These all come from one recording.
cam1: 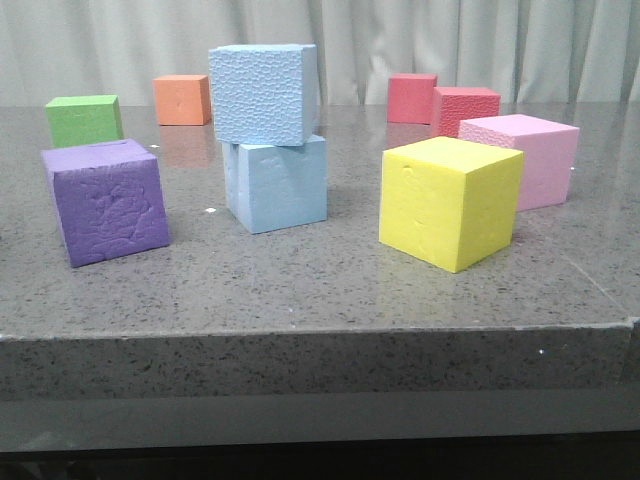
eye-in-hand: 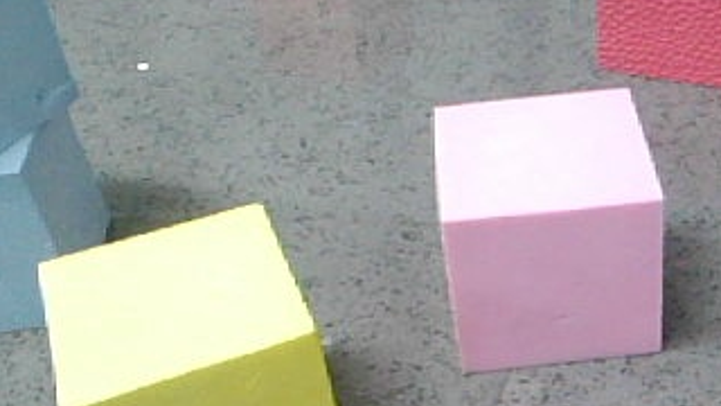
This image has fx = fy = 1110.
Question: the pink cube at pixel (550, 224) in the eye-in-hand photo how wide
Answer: 61 millimetres, roughly.

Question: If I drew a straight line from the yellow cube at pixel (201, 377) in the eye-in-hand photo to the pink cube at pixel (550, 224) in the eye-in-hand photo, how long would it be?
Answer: About 101 millimetres.

